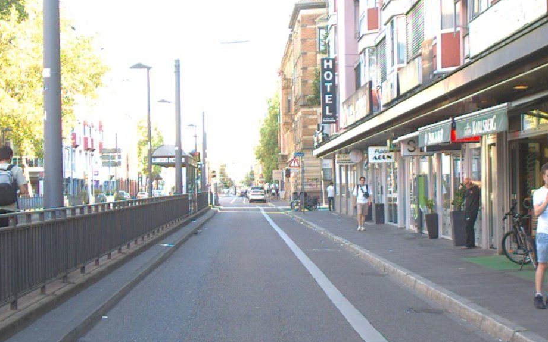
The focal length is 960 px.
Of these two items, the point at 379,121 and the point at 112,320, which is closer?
the point at 112,320

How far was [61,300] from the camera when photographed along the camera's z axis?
1134 cm

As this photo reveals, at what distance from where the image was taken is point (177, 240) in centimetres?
2450

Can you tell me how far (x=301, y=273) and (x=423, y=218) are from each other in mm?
12582

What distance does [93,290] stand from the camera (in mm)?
12634

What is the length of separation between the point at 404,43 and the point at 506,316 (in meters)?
20.6

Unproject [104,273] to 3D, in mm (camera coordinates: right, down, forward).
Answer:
(-2652, 1531, 14976)

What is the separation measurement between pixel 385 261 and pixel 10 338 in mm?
11727

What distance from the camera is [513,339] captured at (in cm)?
997

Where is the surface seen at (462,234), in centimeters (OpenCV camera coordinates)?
(450, 143, 2298)

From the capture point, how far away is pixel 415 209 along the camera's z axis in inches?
1187

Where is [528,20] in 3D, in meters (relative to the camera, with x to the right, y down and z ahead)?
(3.71, -2.09, 14.11)

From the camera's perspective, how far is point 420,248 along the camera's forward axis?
69.0 feet

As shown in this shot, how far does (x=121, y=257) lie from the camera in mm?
17032

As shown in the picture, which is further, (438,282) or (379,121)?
(379,121)

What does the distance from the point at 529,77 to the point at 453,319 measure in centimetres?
685

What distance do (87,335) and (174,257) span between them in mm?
10337

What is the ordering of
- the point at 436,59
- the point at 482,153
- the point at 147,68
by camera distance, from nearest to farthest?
the point at 482,153 < the point at 436,59 < the point at 147,68

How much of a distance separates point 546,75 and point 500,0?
1.64 metres

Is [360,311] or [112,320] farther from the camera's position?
[360,311]

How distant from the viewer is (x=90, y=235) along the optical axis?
47.6 ft

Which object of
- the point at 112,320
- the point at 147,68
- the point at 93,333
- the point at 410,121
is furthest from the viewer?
the point at 410,121

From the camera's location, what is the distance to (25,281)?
33.5 ft
